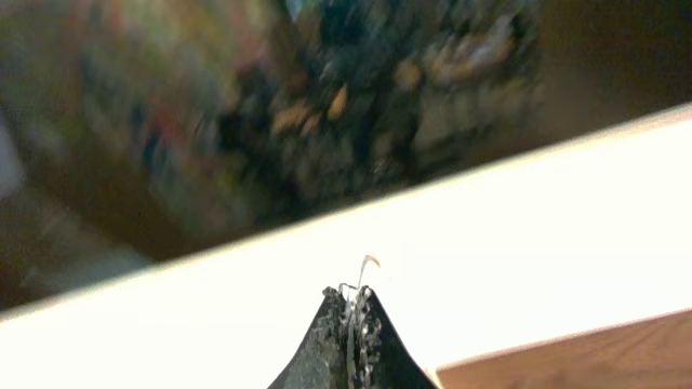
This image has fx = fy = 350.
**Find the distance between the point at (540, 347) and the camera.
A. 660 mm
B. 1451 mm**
A. 660 mm

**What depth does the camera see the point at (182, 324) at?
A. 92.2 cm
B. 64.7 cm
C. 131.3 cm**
B. 64.7 cm

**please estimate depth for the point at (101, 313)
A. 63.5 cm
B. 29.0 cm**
A. 63.5 cm

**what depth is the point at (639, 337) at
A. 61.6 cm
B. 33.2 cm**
A. 61.6 cm

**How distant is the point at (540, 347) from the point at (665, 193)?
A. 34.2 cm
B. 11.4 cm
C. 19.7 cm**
A. 34.2 cm

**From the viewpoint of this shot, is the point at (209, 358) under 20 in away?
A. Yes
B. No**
B. No

